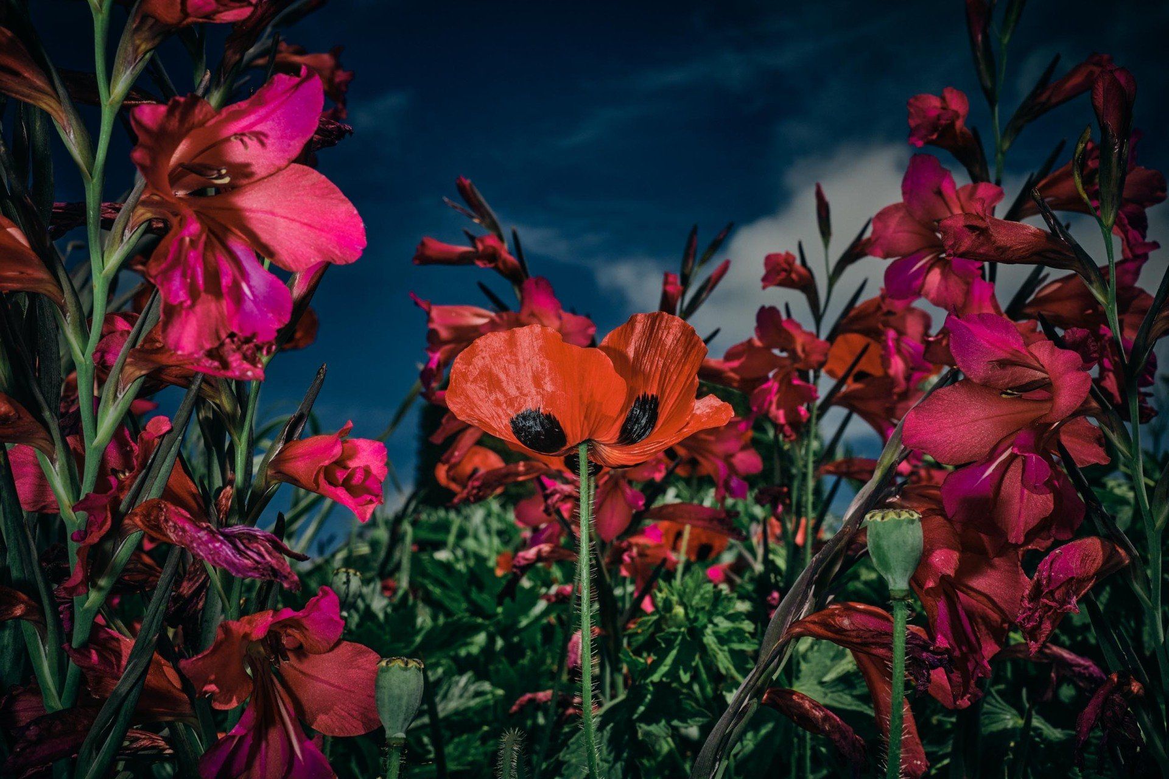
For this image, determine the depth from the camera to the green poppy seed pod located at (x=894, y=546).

approx. 20.7 cm

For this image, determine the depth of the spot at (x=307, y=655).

approx. 24.5 cm

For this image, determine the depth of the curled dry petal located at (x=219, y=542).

approx. 20.2 cm

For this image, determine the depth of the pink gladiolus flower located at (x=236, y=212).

approx. 21.9 cm

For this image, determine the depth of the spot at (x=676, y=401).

approx. 26.8 cm

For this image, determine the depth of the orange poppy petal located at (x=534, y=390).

approx. 26.3 cm

